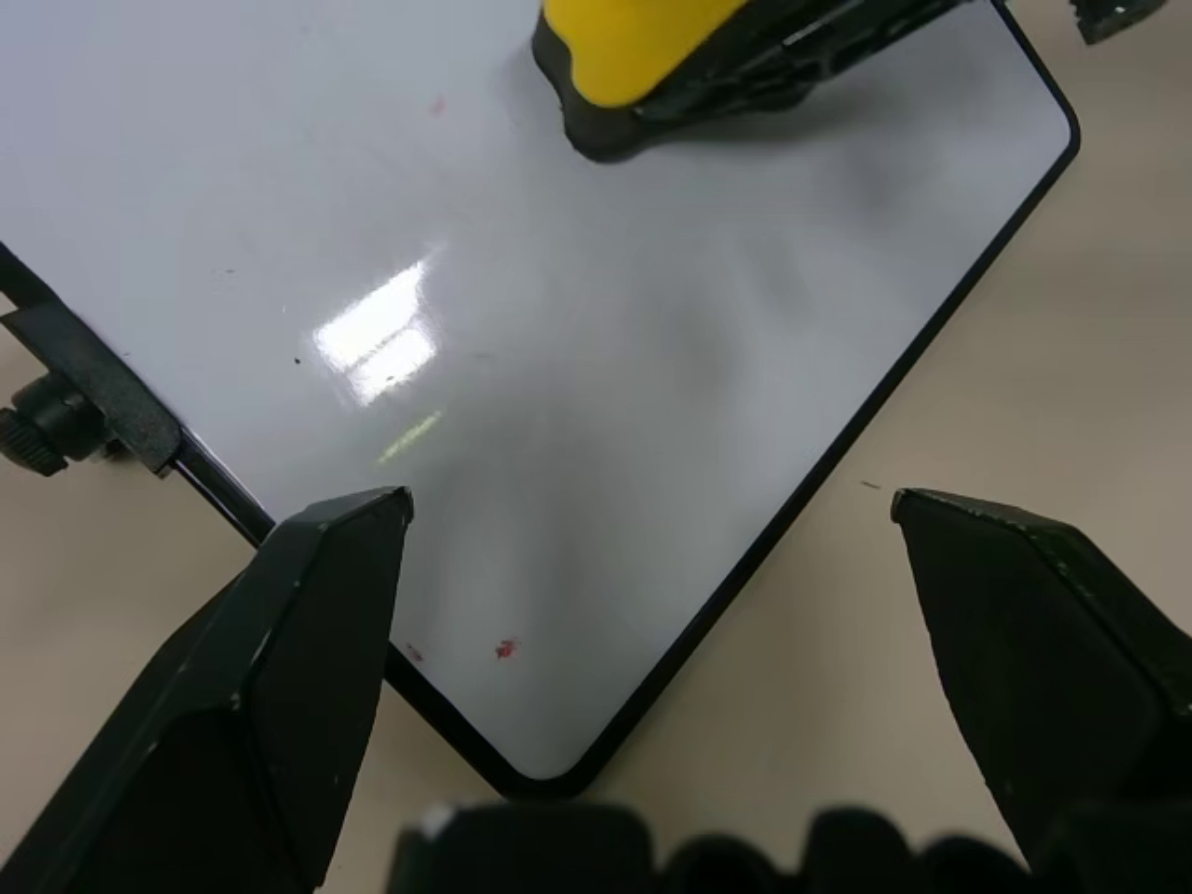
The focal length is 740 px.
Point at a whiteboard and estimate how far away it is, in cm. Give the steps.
Pixel: (559, 352)
Edges: (539, 71), (539, 783)
Size in the image = 783 - 71 = 712 px
Actual size ~ 14.2 cm
Distance = focal length * actual size / size in the image = 740 * 14.2 / 712 = 14.8 cm
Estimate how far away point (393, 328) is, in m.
0.136
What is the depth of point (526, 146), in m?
0.152
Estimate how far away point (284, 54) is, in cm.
13.5
